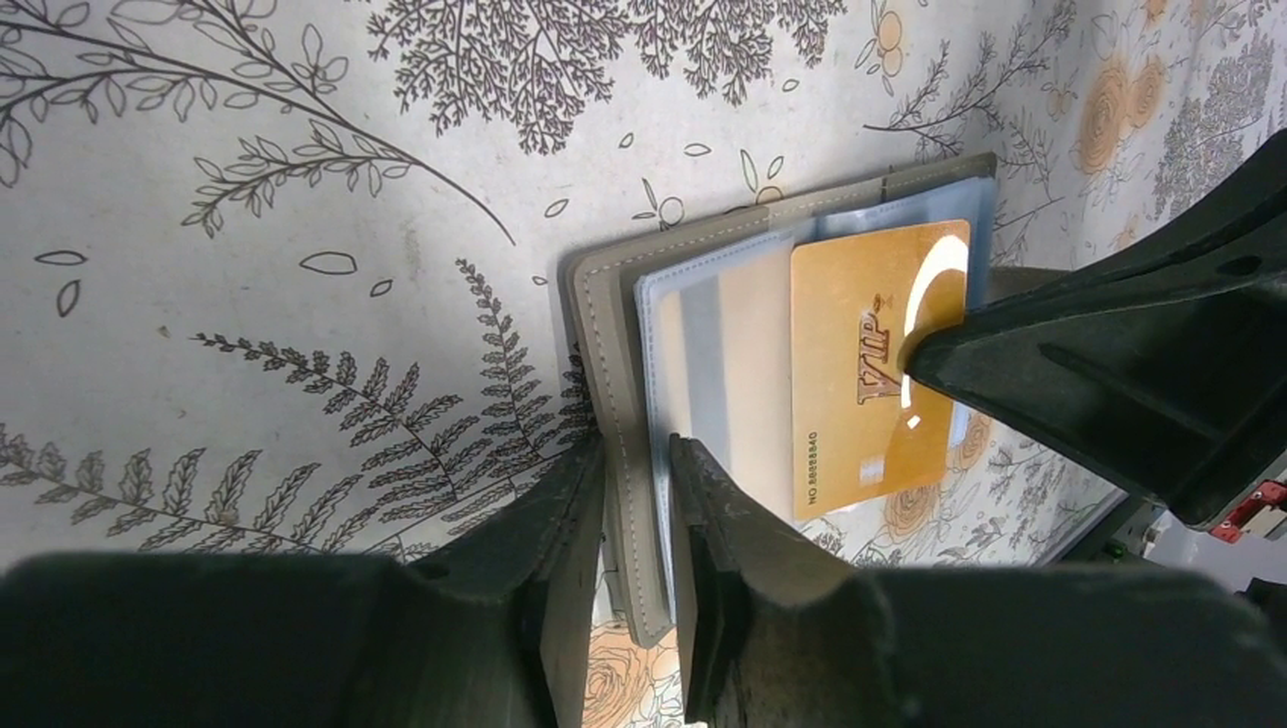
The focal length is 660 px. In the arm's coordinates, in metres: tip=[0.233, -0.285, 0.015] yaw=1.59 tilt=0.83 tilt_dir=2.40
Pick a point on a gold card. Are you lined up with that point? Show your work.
Gold card: pixel (877, 281)
Going straight down, the gripper lands at: (633, 451)
Error right in the picture ≈ 0.076 m
Error up in the picture ≈ 0.034 m
Picture right, in the arm's axes = (cos(yaw), sin(yaw)) = (cos(1.59), sin(1.59)) = (-0.019, 1.000)
Picture up, in the arm's axes = (-sin(yaw), cos(yaw)) = (-1.000, -0.019)
Move = error right * picture right + error up * picture up = 0.076 * (-0.019, 1.000) + 0.034 * (-1.000, -0.019) = (-0.035, 0.075) m
New position = tip + move = (0.233, -0.285) + (-0.035, 0.075) = (0.198, -0.210) m
Length of the move = sqrt((-0.035)^2 + 0.075^2) = 0.083 m
Lined up (within 0.02 m)? 0.083 >= 0.02, so no
